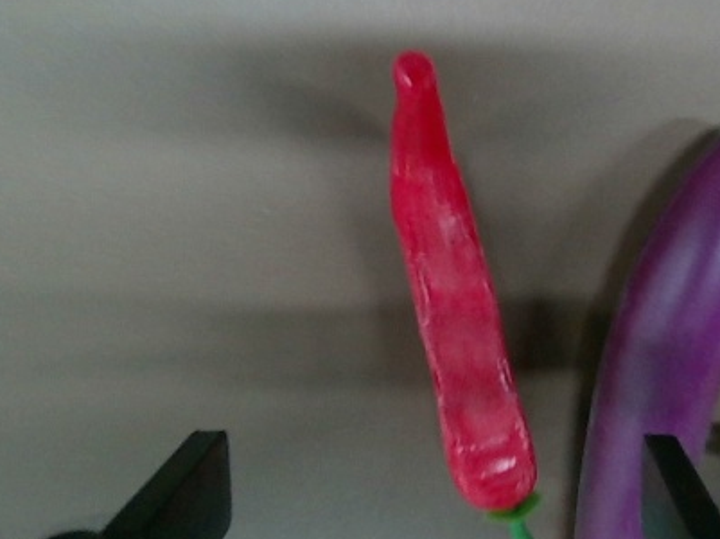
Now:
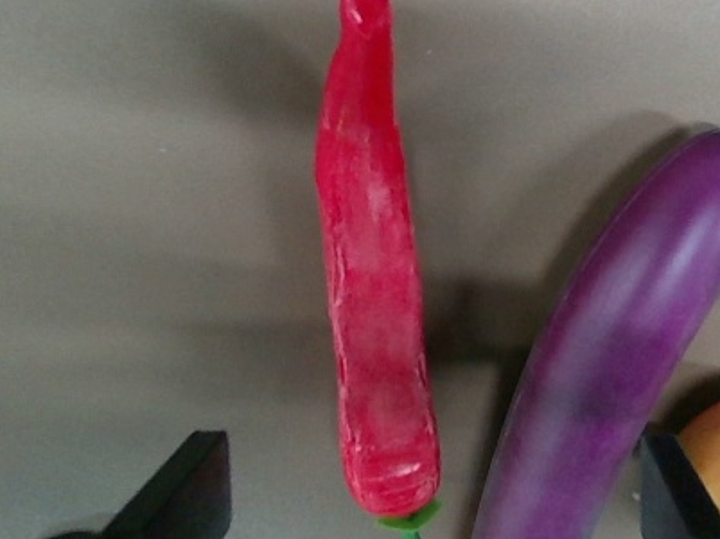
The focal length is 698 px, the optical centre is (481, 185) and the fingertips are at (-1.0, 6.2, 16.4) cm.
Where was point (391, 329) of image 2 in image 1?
[474, 340]
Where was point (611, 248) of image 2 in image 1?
[659, 247]
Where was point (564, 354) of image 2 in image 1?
[631, 350]
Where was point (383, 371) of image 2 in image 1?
[473, 378]
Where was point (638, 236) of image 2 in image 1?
[682, 232]
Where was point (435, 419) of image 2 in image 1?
[526, 419]
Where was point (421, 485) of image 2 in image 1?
[519, 479]
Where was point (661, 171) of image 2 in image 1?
[695, 172]
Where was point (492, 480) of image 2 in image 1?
[585, 472]
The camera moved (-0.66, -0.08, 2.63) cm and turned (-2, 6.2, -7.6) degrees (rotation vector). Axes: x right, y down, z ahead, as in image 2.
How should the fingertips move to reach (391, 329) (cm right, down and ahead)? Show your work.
In image 1: (474, 340)
Lens distortion: small
With the camera's turn undone = (474, 340) rotated by (2, -6.2, 7.6) degrees = (380, 309)
Parallax in y = 309 - 329 = -20 px
Pixels from centre = 309 - 185 = 124 px
Depth = (focal length × move down - pixels from centre × move ahead) / parallax = (698 × (-0.08) - 124 × 2.63) / (-20) = (-55.84 - 326.12) / (-20) = -381.96 / (-20) = 19.1 cm
Right of the camera = (x - centre x) × depth / focal length = (391 - 481) × 19.1 / 698 = -2.5 cm
Down from the camera = (y - centre y) × depth / focal length = (329 - 185) × 19.1 / 698 = 3.9 cm
From the fingertips = (right, down, depth) - fingertips = (-2.5, 3.9, 19.1) - (-1.0, 6.2, 16.4) = (-1.5, -2.3, 2.7) cm
Would the fingertips close on that exact spot? no
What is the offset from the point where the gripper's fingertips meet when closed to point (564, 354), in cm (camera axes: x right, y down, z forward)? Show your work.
In image 1: (631, 350)
Lens distortion: small
With the camera's turn undone = (631, 350) rotated by (2, -6.2, 7.6) degrees = (532, 335)
Parallax in x = 532 - 564 = -32 px
Pixels from centre = 532 - 481 = 51 px
Depth = (focal length × move right - pixels from centre × move ahead) / parallax = (698 × (-0.66) - 51 × 2.63) / (-32) = (-460.68 - 134.13) / (-32) = -594.81 / (-32) = 18.6 cm
Right of the camera = (x - centre x) × depth / focal length = (564 - 481) × 18.6 / 698 = 2.2 cm
Down from the camera = (y - centre y) × depth / focal length = (354 - 185) × 18.6 / 698 = 4.5 cm
From the fingertips = (right, down, depth) - fingertips = (2.2, 4.5, 18.6) - (-1.0, 6.2, 16.4) = (3.2, -1.7, 2.2) cm
Would the fingertips close on that exact spot? no
